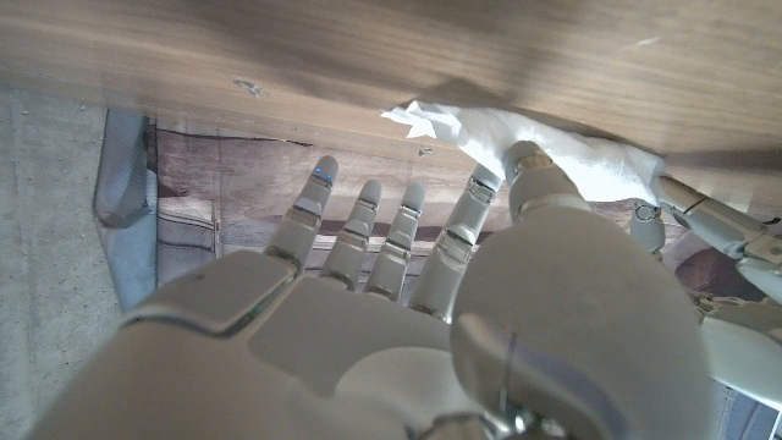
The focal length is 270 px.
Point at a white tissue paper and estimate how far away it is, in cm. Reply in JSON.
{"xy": [612, 170], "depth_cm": 15.4}
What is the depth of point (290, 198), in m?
0.665
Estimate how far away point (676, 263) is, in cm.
74.7
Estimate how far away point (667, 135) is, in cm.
14.1
